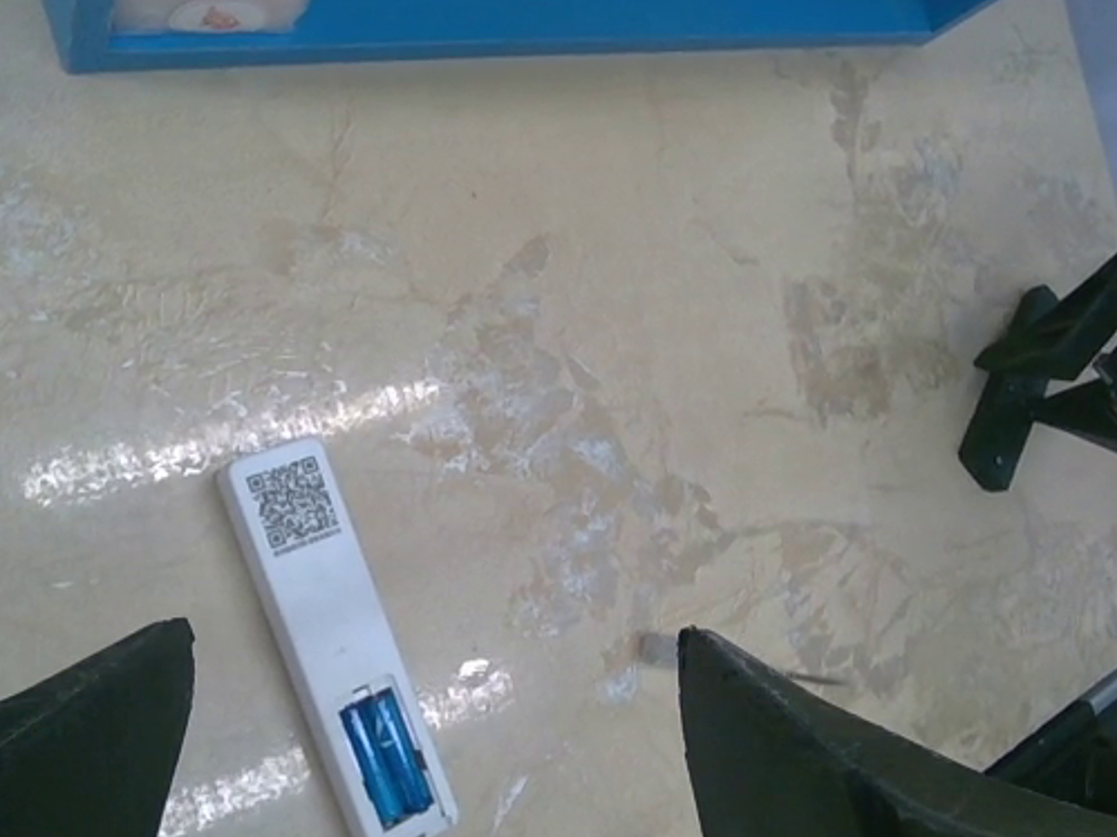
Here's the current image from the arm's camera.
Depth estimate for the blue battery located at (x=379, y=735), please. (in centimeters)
roughly 30.3 cm

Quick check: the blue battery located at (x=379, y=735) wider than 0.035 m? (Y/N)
N

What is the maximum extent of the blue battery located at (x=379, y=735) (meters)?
roughly 0.044 m

